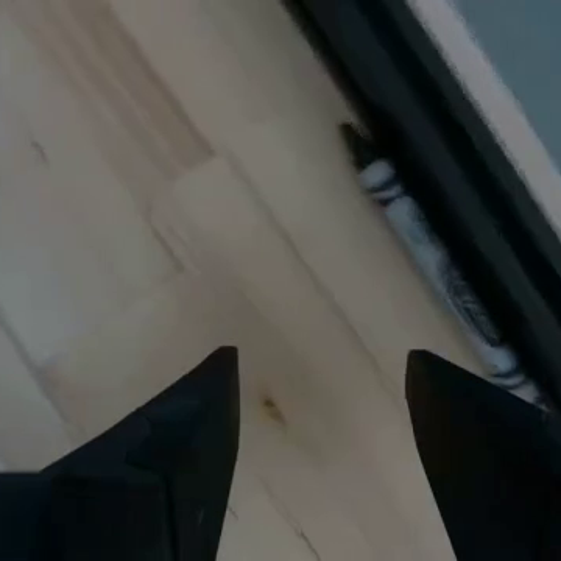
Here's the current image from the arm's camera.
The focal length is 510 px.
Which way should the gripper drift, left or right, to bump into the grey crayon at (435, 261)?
right

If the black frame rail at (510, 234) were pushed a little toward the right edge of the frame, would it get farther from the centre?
yes

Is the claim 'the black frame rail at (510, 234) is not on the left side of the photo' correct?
yes

